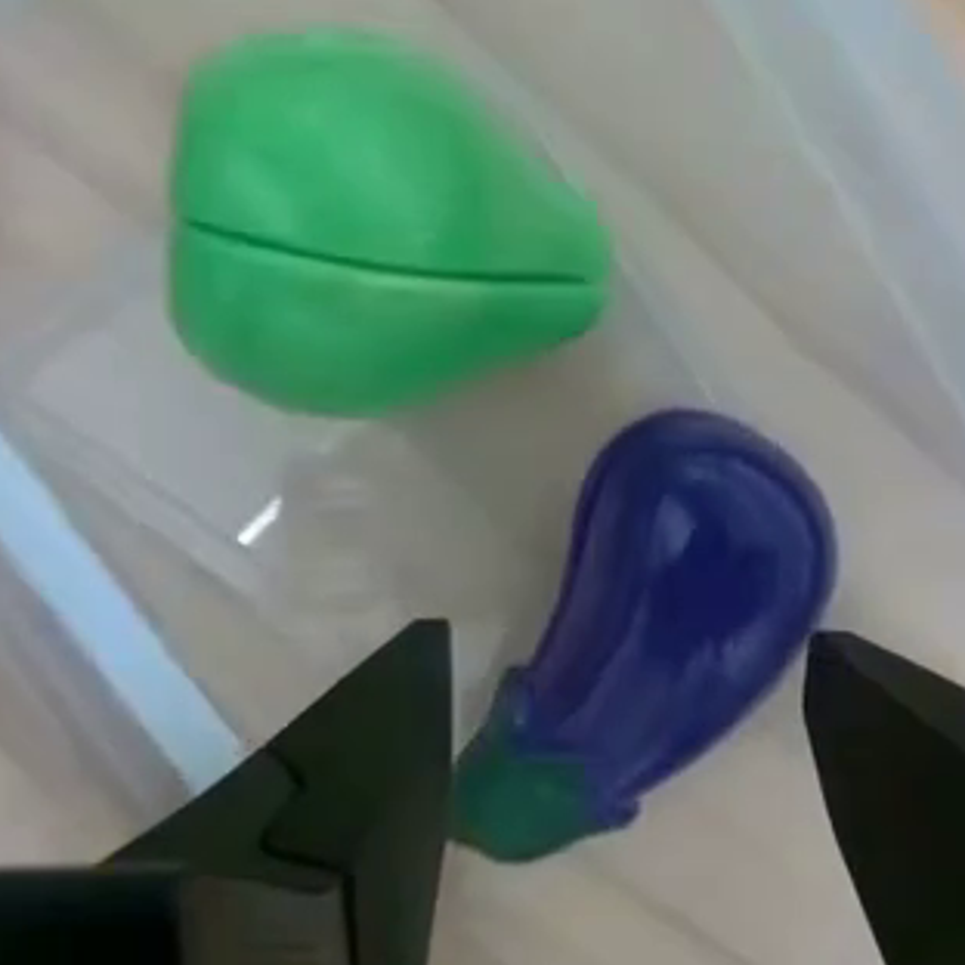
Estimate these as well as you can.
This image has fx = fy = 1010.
Looking at this picture, how long is the purple eggplant @ [675, 632]?
Answer:
2.6 inches
Can you tell whether the purple eggplant @ [675, 632] is broader than 0.68 inches? (yes/no)
Answer:
yes
Depth of the purple eggplant @ [675, 632] from the viewer?
Answer:
5.3 inches
I'd like the distance from the camera to the light green fruit @ [381, 214].
Answer:
4.8 inches
